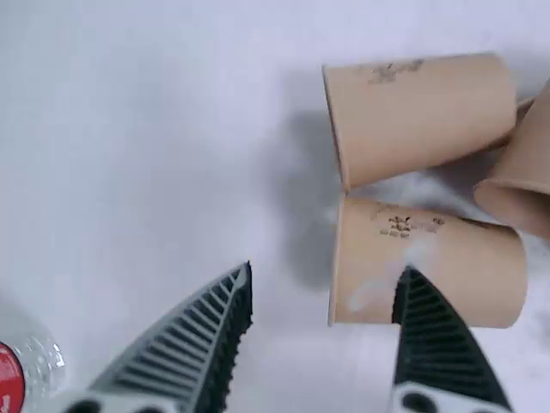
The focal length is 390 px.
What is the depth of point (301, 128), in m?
0.25
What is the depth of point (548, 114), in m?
0.16
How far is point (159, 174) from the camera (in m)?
0.28
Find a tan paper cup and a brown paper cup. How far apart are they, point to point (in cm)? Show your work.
Tan paper cup: at (514, 194), depth ≈ 19.8 cm
Brown paper cup: at (470, 258), depth ≈ 17.1 cm
Gap in the image plane ≈ 4.7 cm
Depth gap = 19.8 − 17.1 = 2.7 cm
Total distance = √(gap in the image plane² + depth gap²) = √(4.7² + 2.7²) = 5.4 cm
